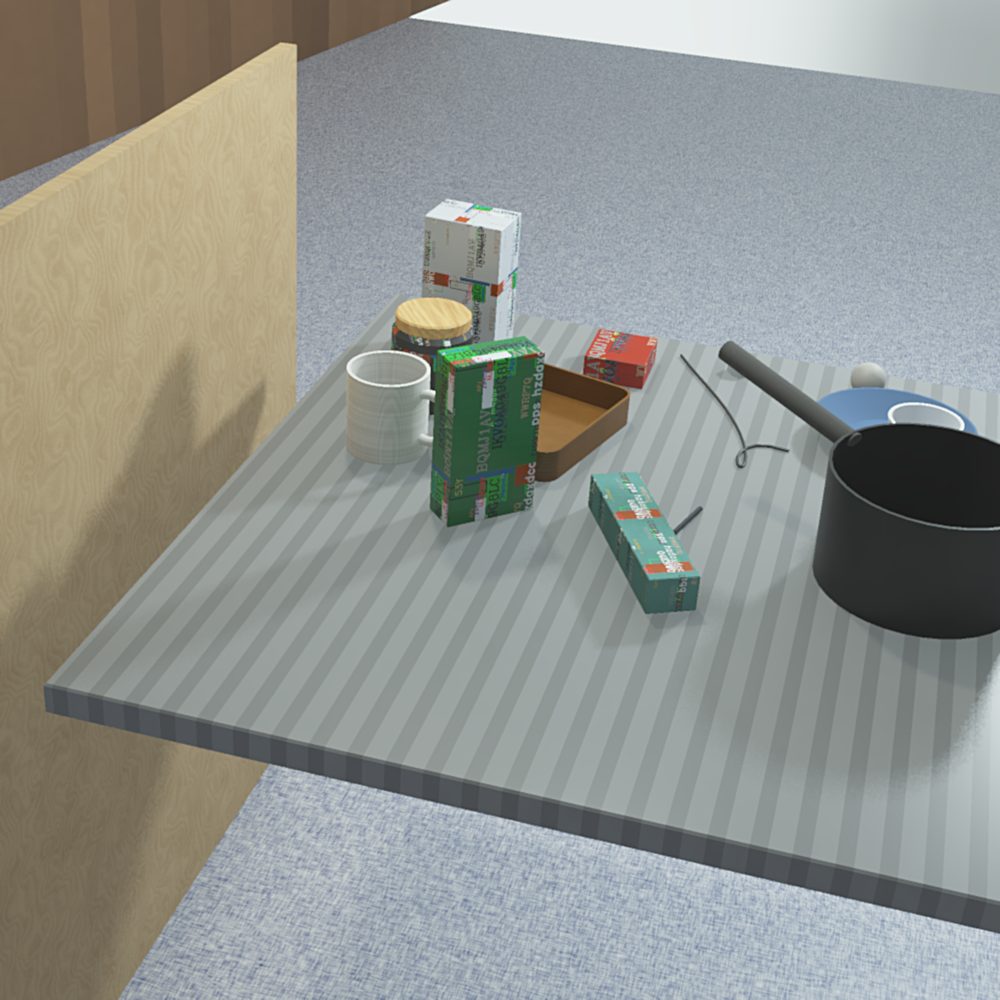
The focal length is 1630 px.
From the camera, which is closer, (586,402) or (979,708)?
(979,708)

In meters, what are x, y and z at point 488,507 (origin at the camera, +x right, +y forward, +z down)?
(-0.011, 1.571, 0.007)

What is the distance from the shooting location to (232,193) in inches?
72.48

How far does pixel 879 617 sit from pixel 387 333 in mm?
745

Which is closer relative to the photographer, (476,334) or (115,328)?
(115,328)

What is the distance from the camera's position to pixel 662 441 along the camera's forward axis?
5.717 ft

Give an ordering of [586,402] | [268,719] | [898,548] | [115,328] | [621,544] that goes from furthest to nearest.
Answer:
[586,402], [115,328], [621,544], [898,548], [268,719]

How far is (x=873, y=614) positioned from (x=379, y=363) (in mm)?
570

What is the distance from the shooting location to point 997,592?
1.431 metres

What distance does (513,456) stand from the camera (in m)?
1.557

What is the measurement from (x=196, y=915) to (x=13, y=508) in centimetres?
79.7

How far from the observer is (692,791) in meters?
1.242

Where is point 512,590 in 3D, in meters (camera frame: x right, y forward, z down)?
(0.011, 1.471, 0.082)

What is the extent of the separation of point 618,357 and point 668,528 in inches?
15.24

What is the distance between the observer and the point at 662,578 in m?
1.435

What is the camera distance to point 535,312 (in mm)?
3847

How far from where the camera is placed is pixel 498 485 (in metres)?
1.565
